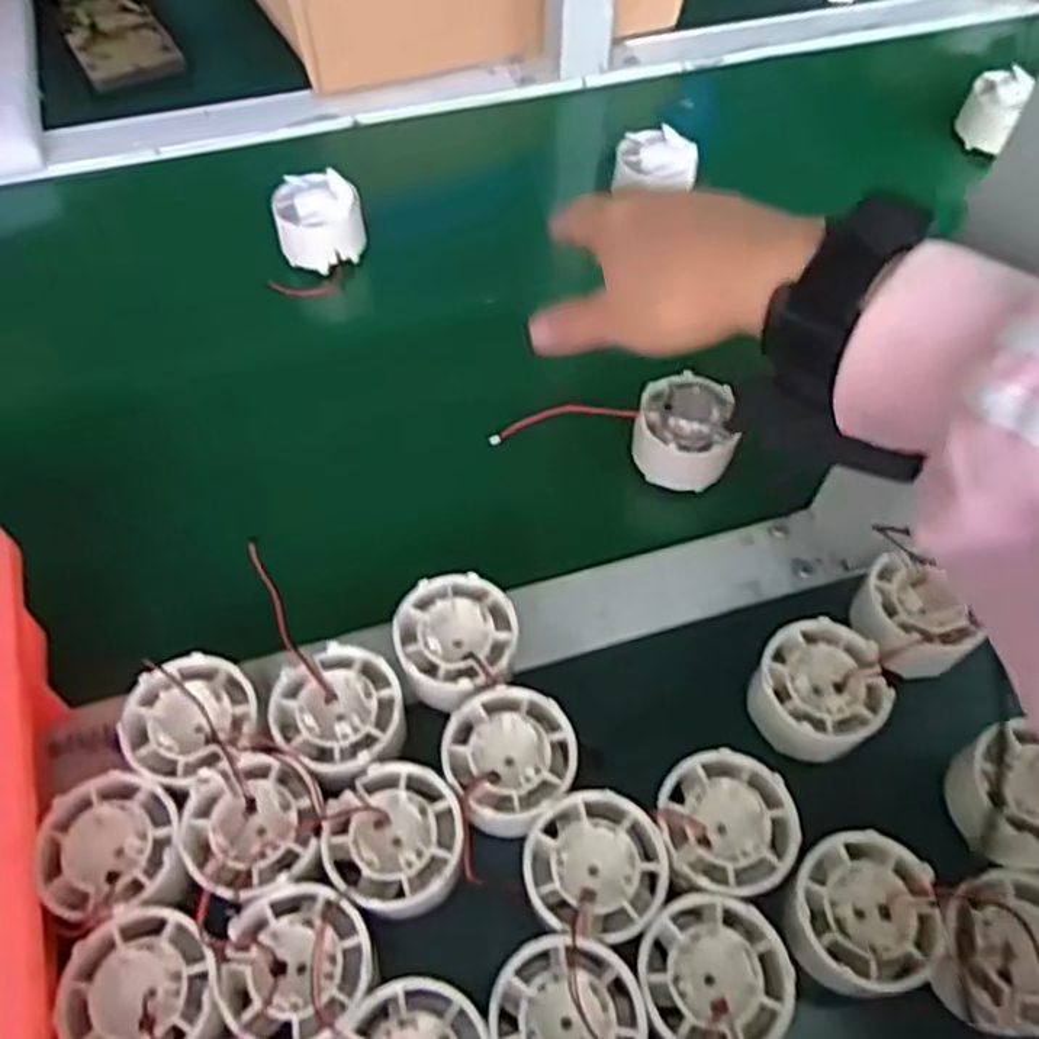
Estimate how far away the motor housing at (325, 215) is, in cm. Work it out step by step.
Edge pixels: (326, 168), (326, 277)
Actual size ≈ 6.6 cm
Size in pixels = 277 - 168 = 109 px
Focal length ≈ 890 px
Distance from the camera = focal length * actual size / size in pixels = 890 * 6.6 / 109 = 53.9 cm
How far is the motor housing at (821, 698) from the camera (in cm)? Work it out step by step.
Edge pixels: (746, 691), (896, 692)
Actual size ≈ 6.3 cm
Size in pixels = sqrt((896 - 746)^2 + (692 - 691)^2) = 150 px
Distance from the camera = focal length * actual size / size in pixels = 890 * 6.3 / 150 = 37.4 cm
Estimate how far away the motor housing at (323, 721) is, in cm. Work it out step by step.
Edge pixels: (335, 641), (335, 790)
Actual size ≈ 6.2 cm
Size in pixels = 790 - 641 = 149 px
Distance from the camera = focal length * actual size / size in pixels = 890 * 6.2 / 149 = 37.0 cm
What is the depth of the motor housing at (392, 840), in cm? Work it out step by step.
Edge pixels: (394, 760), (394, 920)
Actual size ≈ 6.1 cm
Size in pixels = 920 - 760 = 160 px
Distance from the camera = focal length * actual size / size in pixels = 890 * 6.1 / 160 = 33.9 cm
